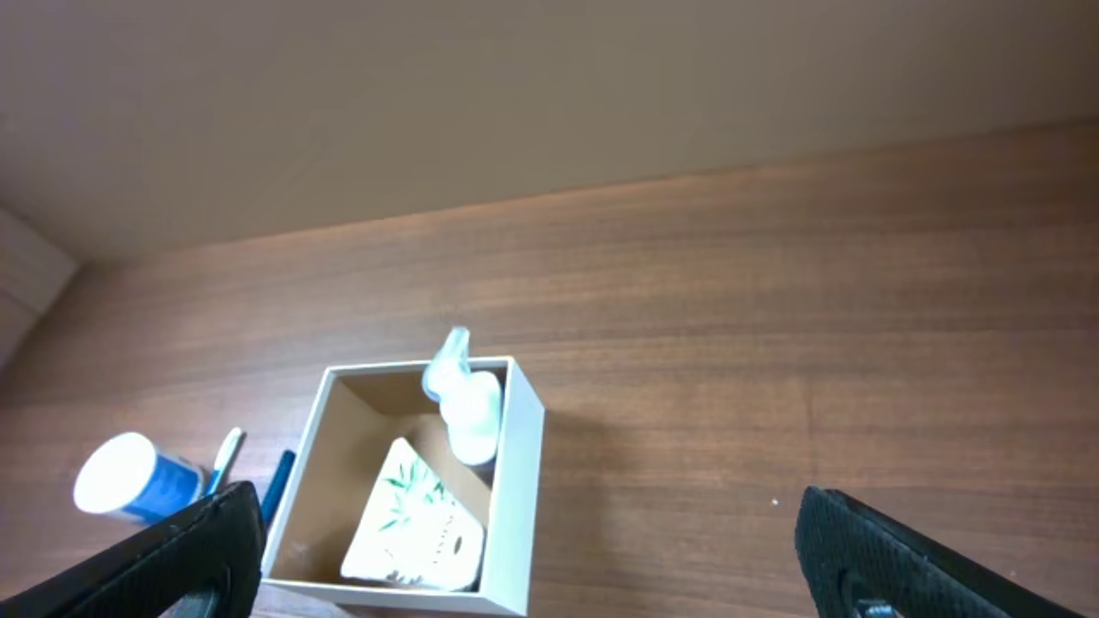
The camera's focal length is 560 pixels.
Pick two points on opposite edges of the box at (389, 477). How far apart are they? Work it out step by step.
Real span: about 20.2 cm
Edges: (293, 469), (536, 490)
Apparent span = sqrt((536 - 293)^2 + (490 - 469)^2) = 244 px
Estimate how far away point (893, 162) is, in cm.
61.2
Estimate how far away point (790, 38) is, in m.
0.530
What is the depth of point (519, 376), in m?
0.473
